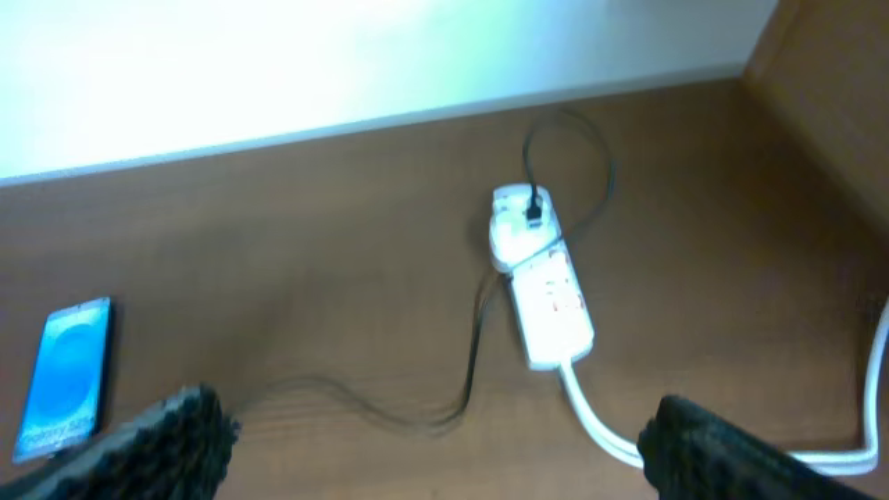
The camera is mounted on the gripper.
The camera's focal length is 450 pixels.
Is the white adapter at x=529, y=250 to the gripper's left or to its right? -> right
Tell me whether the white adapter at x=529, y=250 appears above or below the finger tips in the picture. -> above
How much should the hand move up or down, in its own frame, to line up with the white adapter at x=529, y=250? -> down: 12.5 centimetres
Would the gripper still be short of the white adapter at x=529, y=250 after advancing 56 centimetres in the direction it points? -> no
